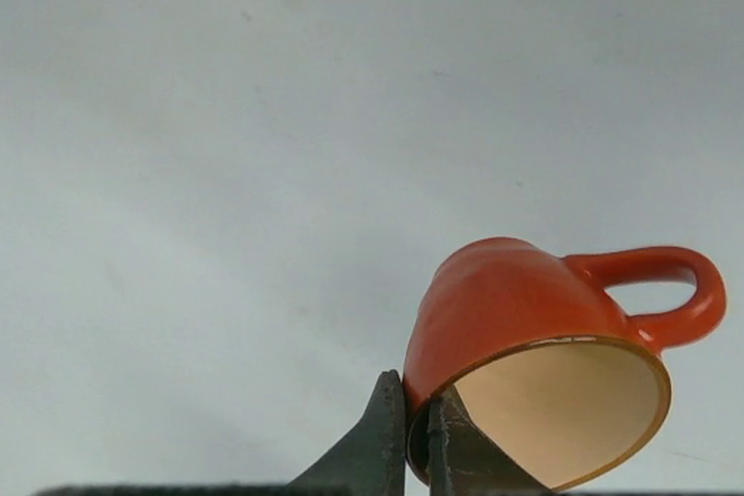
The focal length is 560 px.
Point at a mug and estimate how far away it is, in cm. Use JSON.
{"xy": [558, 372], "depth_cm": 15.5}
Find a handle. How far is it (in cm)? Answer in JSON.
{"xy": [687, 322], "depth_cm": 12.5}
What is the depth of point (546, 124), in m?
0.336
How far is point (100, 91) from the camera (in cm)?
42.3
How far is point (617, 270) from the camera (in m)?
0.141
